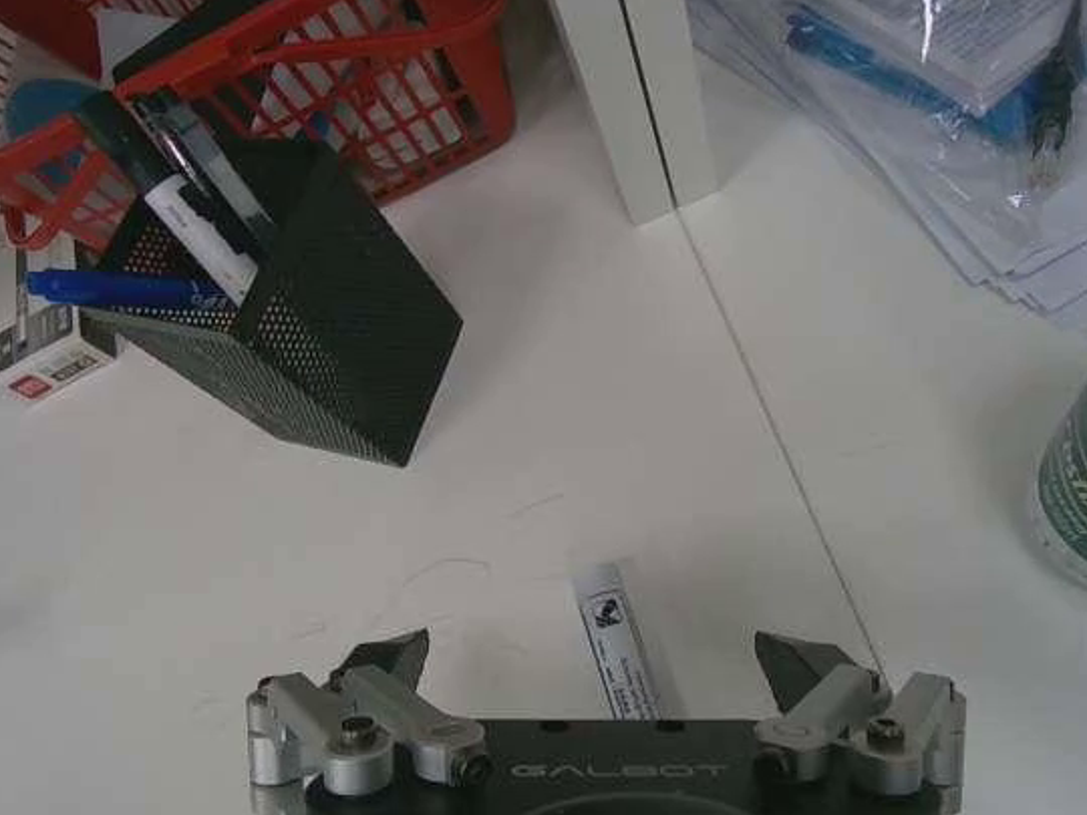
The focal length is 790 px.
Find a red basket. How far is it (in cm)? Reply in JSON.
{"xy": [325, 65], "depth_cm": 29.5}
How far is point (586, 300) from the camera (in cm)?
32.7
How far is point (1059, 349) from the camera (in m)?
0.262
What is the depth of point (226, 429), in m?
0.363
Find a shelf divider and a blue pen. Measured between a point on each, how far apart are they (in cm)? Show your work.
Shelf divider: pixel (625, 93), depth ≈ 26.9 cm
Blue pen: pixel (121, 290), depth ≈ 25.8 cm
Offset across the image ≈ 18.1 cm
Depth offset = 26.9 − 25.8 = 1.1 cm
Straight-line distance = √(offset across the image² + depth offset²) = √(18.1² + 1.1²) = 18.1 cm
